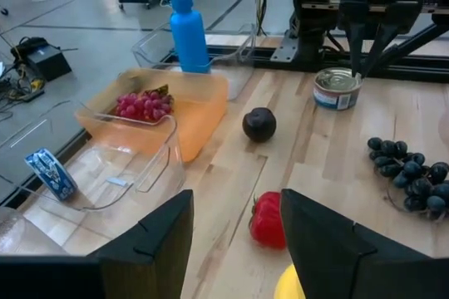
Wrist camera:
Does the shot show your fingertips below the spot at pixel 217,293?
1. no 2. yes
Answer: 1. no
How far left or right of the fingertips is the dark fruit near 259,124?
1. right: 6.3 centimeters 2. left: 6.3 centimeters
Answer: 1. right: 6.3 centimeters
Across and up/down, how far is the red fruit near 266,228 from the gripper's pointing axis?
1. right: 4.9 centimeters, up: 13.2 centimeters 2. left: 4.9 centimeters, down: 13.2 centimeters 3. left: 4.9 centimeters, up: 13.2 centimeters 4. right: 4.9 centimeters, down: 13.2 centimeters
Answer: 4. right: 4.9 centimeters, down: 13.2 centimeters
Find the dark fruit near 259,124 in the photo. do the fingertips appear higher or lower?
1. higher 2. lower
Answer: 2. lower
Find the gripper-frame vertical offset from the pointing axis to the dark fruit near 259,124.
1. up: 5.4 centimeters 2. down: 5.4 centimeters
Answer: 2. down: 5.4 centimeters
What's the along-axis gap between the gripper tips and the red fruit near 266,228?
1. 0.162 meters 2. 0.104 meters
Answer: 1. 0.162 meters
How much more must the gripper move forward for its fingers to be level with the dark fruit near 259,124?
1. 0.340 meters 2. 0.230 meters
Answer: 1. 0.340 meters
